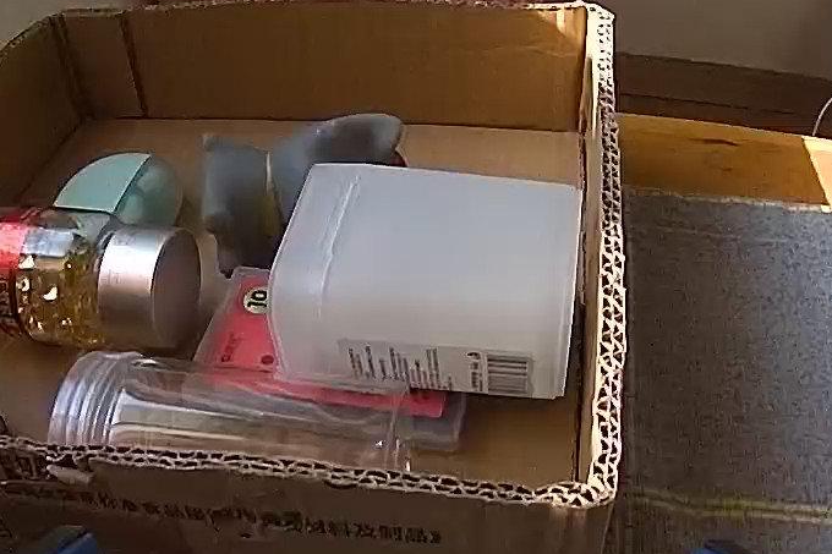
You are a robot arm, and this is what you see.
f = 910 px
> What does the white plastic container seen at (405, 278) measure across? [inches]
3.3 in
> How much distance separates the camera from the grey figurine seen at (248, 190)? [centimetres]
31.1 cm
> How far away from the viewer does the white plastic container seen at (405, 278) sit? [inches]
9.7 in
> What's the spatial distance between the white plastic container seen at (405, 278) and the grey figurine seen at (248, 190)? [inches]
3.6 in
